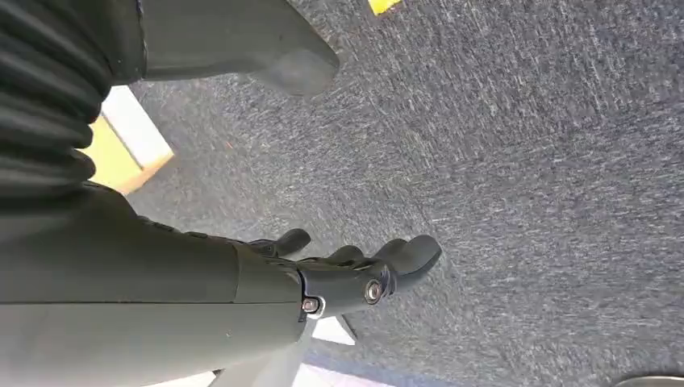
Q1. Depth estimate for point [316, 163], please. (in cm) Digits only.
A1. 89.9

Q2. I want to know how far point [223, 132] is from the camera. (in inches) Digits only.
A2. 40.4

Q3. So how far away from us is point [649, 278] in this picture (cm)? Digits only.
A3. 62.7

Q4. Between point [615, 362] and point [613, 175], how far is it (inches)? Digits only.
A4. 19.0

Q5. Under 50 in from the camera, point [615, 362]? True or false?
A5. true

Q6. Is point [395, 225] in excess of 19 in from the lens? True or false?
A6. true

